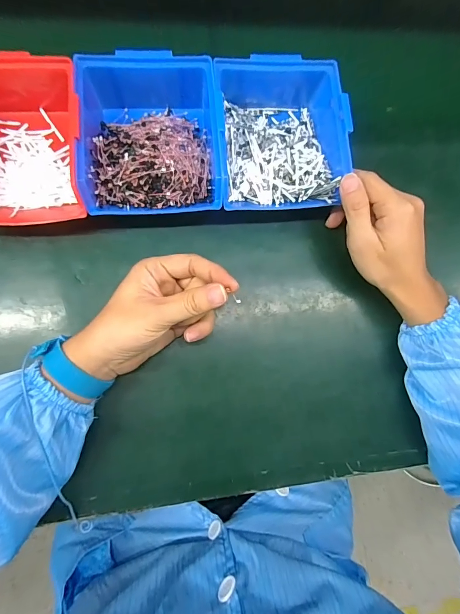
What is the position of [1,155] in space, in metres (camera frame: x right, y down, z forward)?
(-0.222, -0.147, 0.327)

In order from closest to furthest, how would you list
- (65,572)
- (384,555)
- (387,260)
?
(387,260) < (65,572) < (384,555)

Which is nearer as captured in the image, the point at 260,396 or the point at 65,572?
the point at 260,396

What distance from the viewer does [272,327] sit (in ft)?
1.15

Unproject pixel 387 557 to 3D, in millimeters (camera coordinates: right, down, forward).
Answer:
(476, 754, 1030)

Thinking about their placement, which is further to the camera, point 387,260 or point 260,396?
point 260,396

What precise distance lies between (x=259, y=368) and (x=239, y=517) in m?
0.20

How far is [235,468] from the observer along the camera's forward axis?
0.34 meters

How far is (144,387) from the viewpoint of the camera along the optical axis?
1.071 feet

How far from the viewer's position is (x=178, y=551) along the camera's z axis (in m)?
0.37

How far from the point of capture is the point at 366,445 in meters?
0.35

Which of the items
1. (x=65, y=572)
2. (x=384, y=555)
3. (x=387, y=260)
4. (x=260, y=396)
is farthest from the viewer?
(x=384, y=555)

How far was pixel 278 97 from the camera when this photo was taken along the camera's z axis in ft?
1.19

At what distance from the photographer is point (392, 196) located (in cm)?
29.0

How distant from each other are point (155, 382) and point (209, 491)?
0.381 ft

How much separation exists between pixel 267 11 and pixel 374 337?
0.99 metres

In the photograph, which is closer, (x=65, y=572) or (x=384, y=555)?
(x=65, y=572)

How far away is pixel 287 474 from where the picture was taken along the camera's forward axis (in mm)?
338

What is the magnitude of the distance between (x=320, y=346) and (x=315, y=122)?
9.69 inches

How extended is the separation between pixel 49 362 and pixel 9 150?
21.5 cm

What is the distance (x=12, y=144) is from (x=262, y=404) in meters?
0.35

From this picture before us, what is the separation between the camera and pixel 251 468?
33.6 centimetres

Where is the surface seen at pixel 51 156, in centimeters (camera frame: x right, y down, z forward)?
(-17.5, -14.8, 33.0)
